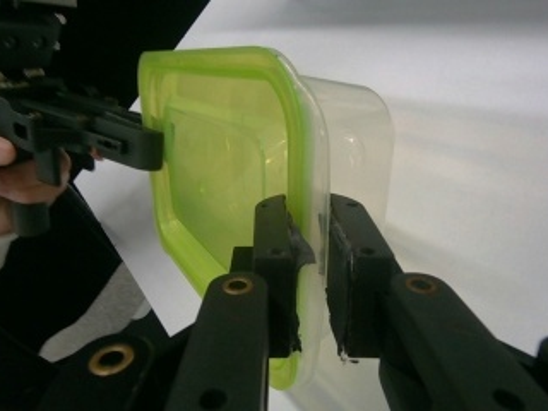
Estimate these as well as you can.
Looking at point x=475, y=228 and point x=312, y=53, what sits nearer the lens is point x=475, y=228.
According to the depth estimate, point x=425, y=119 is 212 millimetres from the camera.
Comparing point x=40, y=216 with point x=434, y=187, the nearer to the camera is point x=434, y=187.
